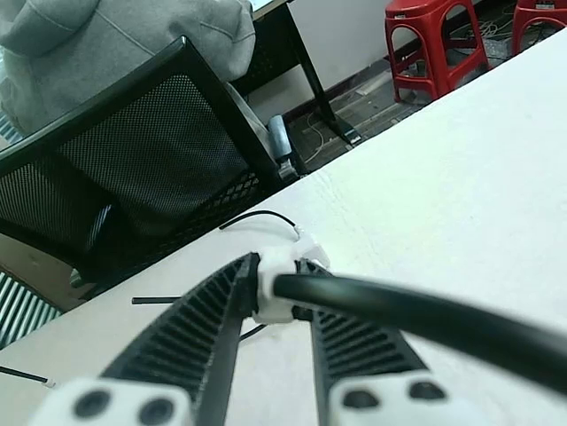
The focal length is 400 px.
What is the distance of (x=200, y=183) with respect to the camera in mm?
800

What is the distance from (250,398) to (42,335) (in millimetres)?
343

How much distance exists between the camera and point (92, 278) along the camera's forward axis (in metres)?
0.85

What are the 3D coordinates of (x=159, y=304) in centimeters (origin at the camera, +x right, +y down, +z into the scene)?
(-14.8, 10.3, 45.0)

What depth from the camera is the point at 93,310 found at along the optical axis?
0.50 m

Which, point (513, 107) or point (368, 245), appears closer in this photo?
point (368, 245)

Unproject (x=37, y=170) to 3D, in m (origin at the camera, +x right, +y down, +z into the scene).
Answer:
(-0.419, -0.070, 0.665)

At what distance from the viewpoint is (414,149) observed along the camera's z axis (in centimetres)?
46.1

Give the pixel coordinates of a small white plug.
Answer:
(309,253)

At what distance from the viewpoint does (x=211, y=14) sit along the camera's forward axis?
71.5 cm

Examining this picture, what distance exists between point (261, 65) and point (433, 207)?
174.7 cm

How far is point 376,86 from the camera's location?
226.2 centimetres

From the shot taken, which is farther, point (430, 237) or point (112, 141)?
point (112, 141)

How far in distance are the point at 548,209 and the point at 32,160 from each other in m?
0.71

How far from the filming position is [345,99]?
7.589ft

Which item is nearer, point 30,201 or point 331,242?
point 331,242

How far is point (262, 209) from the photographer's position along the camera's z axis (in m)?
0.50

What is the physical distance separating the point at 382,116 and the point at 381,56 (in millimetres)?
550
